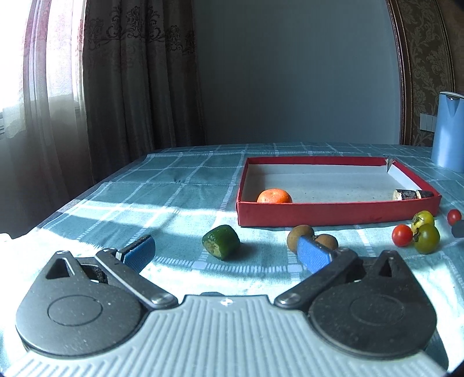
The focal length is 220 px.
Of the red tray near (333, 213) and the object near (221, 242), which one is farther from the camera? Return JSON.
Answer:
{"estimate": "red tray"}
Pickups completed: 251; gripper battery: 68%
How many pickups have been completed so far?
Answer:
So far, 251 pickups have been completed.
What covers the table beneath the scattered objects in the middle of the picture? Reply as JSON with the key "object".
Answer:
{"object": "tablecloth"}
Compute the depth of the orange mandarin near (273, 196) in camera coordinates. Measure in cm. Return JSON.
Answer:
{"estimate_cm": 25.8}
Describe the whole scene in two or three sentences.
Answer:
A table covered with a checked cloth holds a shallow tray and a scattering of small, colourful rounded objects. Black gripper fingers reach in from the bottom of the picture. Behind the table there are curtains and a dark panel.
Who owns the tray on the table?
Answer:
Can't tell from the photo.
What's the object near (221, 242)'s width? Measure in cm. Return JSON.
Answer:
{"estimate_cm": 3.5}
